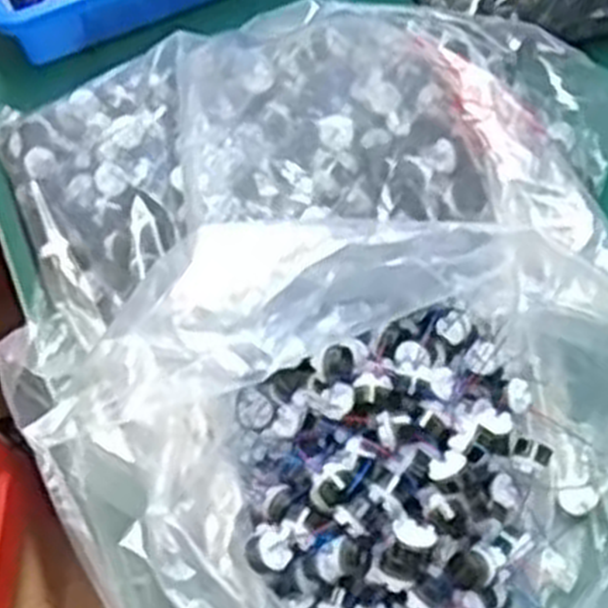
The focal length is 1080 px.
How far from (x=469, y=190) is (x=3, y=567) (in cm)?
85.7

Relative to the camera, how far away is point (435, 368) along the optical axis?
0.614 metres

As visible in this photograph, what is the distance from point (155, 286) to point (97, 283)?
0.580 ft

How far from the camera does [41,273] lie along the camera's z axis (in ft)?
2.381

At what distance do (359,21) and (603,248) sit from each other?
0.238 meters

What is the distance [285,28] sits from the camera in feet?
2.547

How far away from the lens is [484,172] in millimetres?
659

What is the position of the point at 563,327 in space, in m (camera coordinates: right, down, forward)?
(0.151, 0.014, 0.627)

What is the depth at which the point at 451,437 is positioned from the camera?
1.950ft

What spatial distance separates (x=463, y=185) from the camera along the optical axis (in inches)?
25.92

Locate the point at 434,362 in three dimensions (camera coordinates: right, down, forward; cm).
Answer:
(7.5, 3.4, 61.8)

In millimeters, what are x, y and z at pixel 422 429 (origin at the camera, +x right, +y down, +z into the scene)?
(66, 70, 591)

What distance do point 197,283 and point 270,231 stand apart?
0.045 meters

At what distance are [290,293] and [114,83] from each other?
0.303 m

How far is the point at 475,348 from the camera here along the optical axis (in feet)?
2.072

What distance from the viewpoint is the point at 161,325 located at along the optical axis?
1.768 feet

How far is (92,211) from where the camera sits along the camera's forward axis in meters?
0.714

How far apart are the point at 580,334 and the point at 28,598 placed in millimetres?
981
